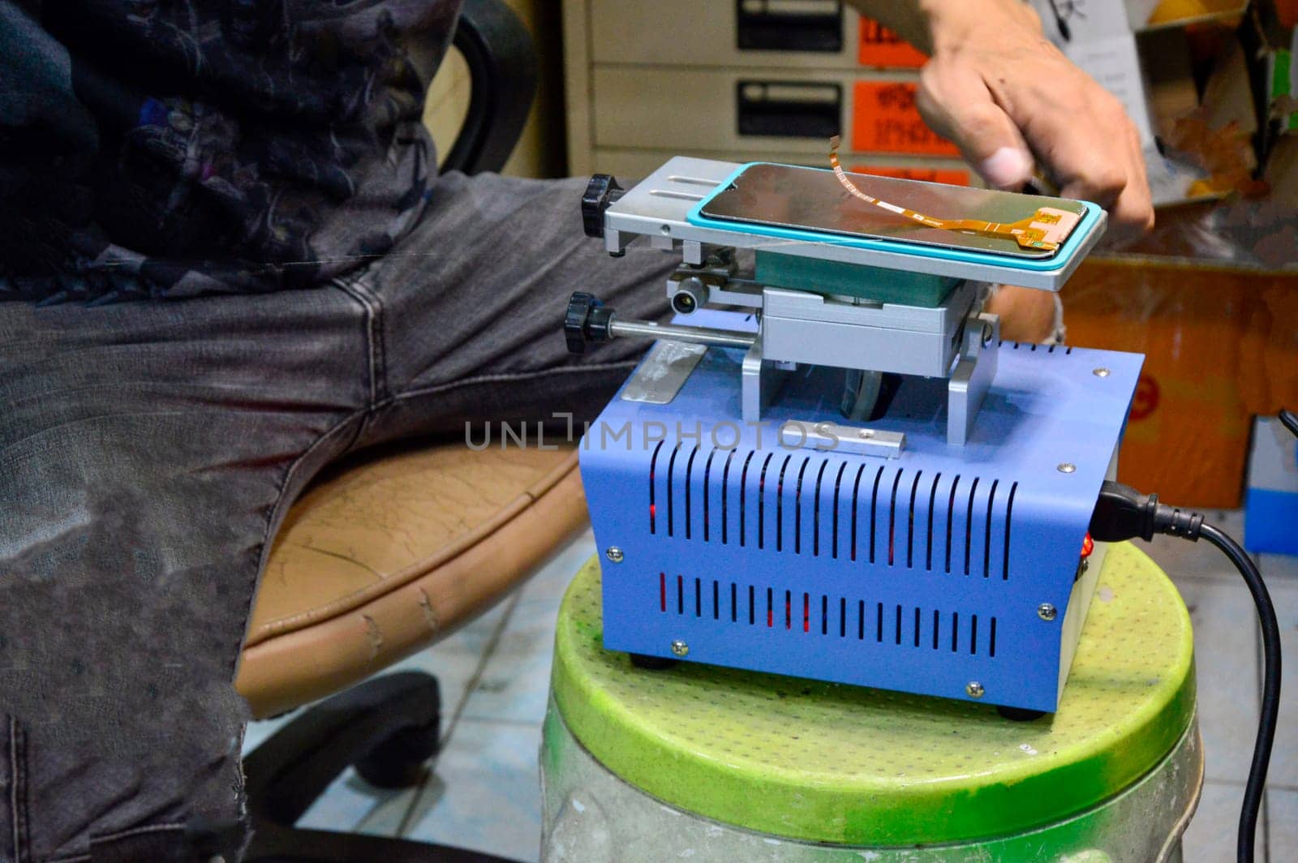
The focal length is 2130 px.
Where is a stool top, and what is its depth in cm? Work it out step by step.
Position in the image: (880, 731)
Endpoints: (584, 741), (1192, 715)
Size in the image = sqrt((1192 - 584)^2 + (741 - 715)^2) = 609 px
Physical size: about 24.8 cm
Distance = focal length * physical size / size in the image = 2130 * 24.8 / 609 = 86.7 cm
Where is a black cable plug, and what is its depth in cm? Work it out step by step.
Position in the image: (1139, 517)
Endpoints: (1092, 513), (1202, 525)
Size in the image = sqrt((1202 - 1092)^2 + (525 - 513)^2) = 111 px
Physical size: about 4.4 cm
Distance = focal length * physical size / size in the image = 2130 * 4.4 / 111 = 84.4 cm
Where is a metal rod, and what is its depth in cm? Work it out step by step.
Position in the image: (681, 334)
Endpoints: (609, 326), (756, 341)
Size in the image = sqrt((756 - 609)^2 + (341 - 326)^2) = 148 px
Physical size: about 6.3 cm
Distance = focal length * physical size / size in the image = 2130 * 6.3 / 148 = 90.7 cm
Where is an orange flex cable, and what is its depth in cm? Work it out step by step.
Position in the image: (1019, 231)
Endpoints: (835, 174), (1066, 237)
Size in the image = sqrt((1066 - 835)^2 + (237 - 174)^2) = 239 px
Physical size: about 9.4 cm
Distance = focal length * physical size / size in the image = 2130 * 9.4 / 239 = 83.8 cm
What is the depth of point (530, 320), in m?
1.111
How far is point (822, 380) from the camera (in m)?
0.915
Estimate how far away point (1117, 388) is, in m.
0.909
